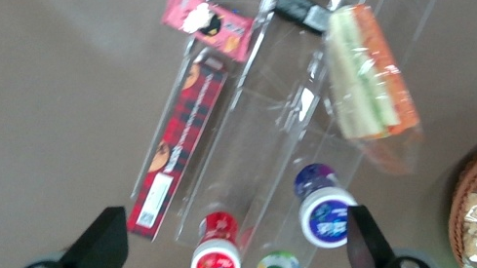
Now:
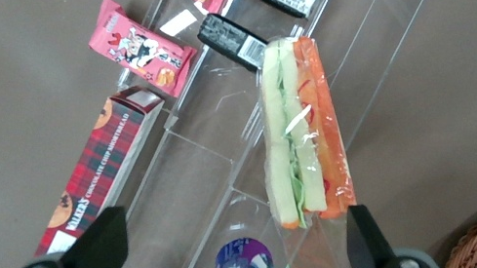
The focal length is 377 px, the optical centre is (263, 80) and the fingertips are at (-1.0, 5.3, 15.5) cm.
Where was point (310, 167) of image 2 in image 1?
[383, 97]
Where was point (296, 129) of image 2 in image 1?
[369, 71]
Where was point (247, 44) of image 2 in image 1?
[312, 12]
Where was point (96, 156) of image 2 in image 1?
[186, 111]
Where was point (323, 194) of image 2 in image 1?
[396, 114]
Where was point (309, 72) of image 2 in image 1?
[371, 30]
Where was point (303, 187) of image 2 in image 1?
[381, 111]
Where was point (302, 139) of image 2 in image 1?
[374, 79]
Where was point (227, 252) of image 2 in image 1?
[306, 174]
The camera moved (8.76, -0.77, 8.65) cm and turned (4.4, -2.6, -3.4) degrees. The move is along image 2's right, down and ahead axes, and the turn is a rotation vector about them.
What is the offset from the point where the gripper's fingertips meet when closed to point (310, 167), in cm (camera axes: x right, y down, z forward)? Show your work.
Match in image 1: (383, 97)
Lens distortion: small
Corrected for the turn = (383, 97) rotated by (-4.4, 2.6, 3.4) degrees = (401, 134)
Shift in x = 401 − 310 = 91 px
Pixels from centre = 401 − 263 = 138 px
Depth = (focal length × move right − pixels from centre × move ahead) / shift = (377 × 8.76 − 138 × 8.65) / 91 = (3302.52 − 1193.7) / 91 = 2108.82 / 91 = 23.2 cm
Right of the camera = (x − centre x) × depth / focal length = (310 − 263) × 23.2 / 377 = 2.9 cm
Down from the camera = (y − centre y) × depth / focal length = (167 − 80) × 23.2 / 377 = 5.4 cm
From the fingertips = (right, down, depth) − fingertips = (2.9, 5.4, 23.2) − (-1.0, 5.3, 15.5) = (3.9, 0.1, 7.7) cm
Between the fingers? no
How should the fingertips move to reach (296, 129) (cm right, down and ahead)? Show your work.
Match in image 1: (369, 71)
Lens distortion: small
Corrected for the turn = (369, 71) rotated by (-4.4, 2.6, 3.4) degrees = (387, 107)
Shift in x = 387 − 296 = 91 px
Pixels from centre = 387 − 263 = 124 px
Depth = (focal length × move right − pixels from centre × move ahead) / shift = (377 × 8.76 − 124 × 8.65) / 91 = (3302.52 − 1072.6) / 91 = 2229.92 / 91 = 24.5 cm
Right of the camera = (x − centre x) × depth / focal length = (296 − 263) × 24.5 / 377 = 2.1 cm
Down from the camera = (y − centre y) × depth / focal length = (129 − 80) × 24.5 / 377 = 3.2 cm
From the fingertips = (right, down, depth) − fingertips = (2.1, 3.2, 24.5) − (-1.0, 5.3, 15.5) = (3.1, -2.1, 9.0) cm
Between the fingers? no
